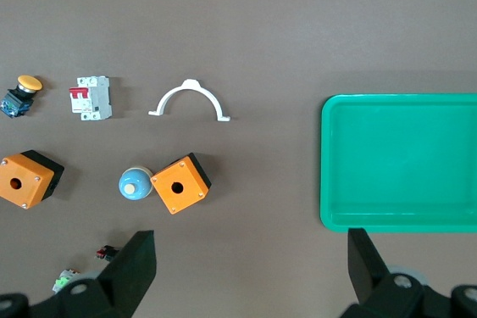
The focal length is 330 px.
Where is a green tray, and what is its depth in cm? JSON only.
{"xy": [411, 161], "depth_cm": 63.1}
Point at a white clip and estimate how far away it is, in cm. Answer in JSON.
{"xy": [191, 84], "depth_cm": 61.0}
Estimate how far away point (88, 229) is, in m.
0.67
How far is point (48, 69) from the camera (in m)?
0.63
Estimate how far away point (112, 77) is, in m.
0.63
